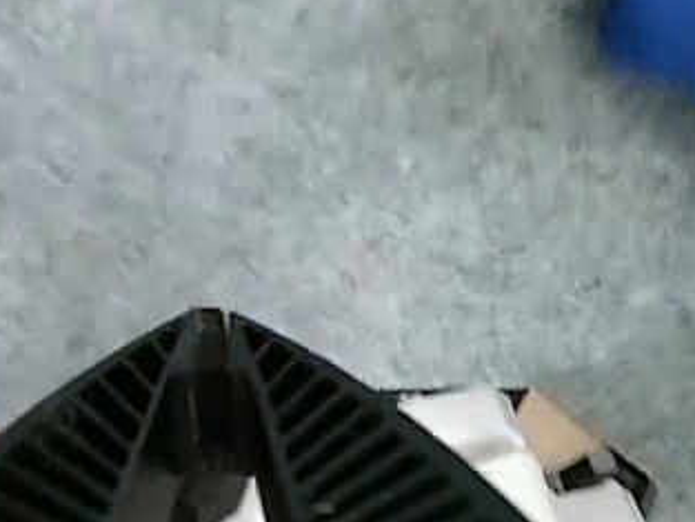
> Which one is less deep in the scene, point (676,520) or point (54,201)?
It looks like point (54,201) is nearer.
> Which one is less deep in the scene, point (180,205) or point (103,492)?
It looks like point (103,492) is nearer.
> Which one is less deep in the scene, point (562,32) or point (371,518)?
It looks like point (371,518) is nearer.
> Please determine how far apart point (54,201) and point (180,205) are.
My estimate is 2.4 cm.
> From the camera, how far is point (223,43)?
17.0 cm.
